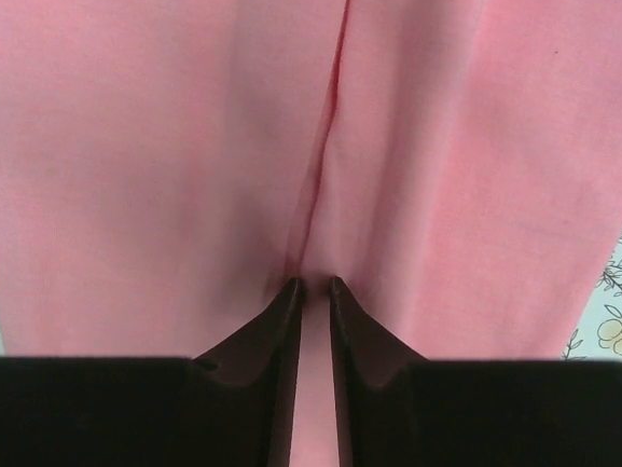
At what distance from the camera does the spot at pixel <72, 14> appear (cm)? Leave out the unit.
11.9
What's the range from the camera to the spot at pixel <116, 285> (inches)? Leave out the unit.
6.2
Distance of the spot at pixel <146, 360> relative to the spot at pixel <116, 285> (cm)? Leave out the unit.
13.8
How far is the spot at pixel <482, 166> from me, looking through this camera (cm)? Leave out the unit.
12.9
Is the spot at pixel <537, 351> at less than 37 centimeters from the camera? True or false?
true
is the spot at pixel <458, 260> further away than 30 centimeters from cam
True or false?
false
